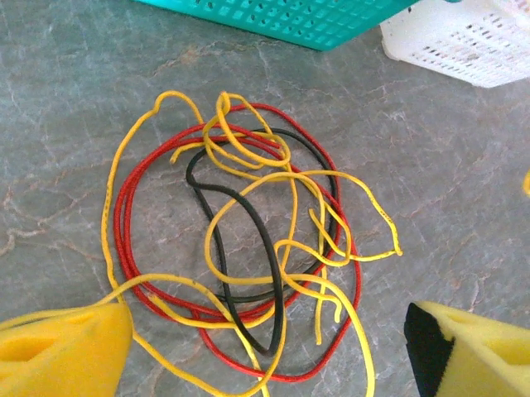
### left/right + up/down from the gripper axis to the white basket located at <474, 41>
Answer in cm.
right: 18.9, up: 7.3

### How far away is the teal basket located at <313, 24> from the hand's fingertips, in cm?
22.7

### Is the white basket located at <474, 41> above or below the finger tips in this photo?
above

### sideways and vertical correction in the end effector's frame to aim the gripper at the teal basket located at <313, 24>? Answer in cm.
right: 3.5, up: 8.5

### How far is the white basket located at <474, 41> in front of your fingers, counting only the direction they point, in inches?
10.3

